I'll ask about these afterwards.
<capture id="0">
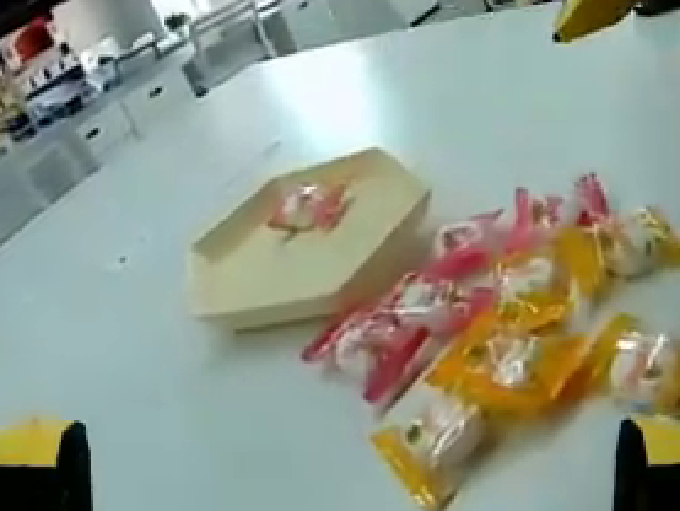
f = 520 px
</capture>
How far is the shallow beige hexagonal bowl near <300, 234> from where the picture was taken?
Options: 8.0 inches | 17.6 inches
17.6 inches
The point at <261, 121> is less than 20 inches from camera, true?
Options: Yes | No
No
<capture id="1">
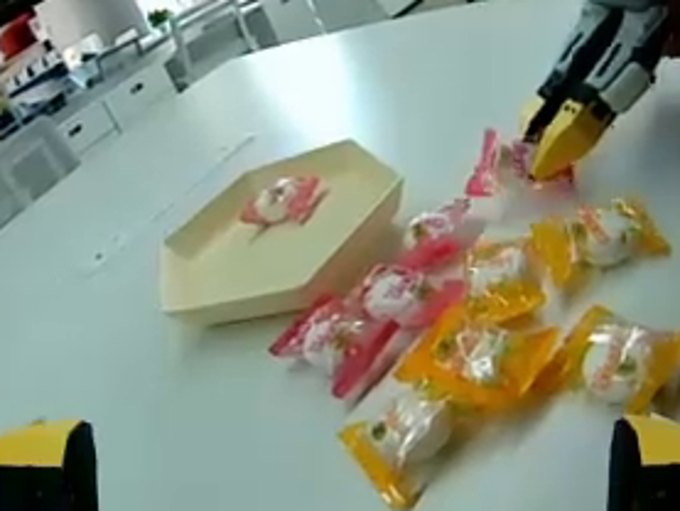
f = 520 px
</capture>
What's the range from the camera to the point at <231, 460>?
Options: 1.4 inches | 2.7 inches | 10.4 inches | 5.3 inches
10.4 inches
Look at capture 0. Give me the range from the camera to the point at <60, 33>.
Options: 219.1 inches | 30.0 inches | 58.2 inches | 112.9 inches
219.1 inches
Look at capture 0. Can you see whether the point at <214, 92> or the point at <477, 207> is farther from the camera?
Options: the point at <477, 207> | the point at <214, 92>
the point at <214, 92>
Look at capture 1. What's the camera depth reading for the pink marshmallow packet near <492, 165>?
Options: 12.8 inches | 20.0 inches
12.8 inches
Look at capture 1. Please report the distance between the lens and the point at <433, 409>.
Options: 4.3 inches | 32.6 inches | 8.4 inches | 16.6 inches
8.4 inches
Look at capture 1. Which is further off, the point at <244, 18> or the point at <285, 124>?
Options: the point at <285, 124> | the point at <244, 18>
the point at <244, 18>
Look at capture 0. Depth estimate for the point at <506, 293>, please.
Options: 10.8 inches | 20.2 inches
10.8 inches
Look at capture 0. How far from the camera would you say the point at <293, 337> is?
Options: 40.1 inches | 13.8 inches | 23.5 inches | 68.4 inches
13.8 inches
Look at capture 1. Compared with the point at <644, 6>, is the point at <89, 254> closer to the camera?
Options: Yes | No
No
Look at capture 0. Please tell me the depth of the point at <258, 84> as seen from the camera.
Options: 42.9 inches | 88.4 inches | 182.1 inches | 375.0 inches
42.9 inches
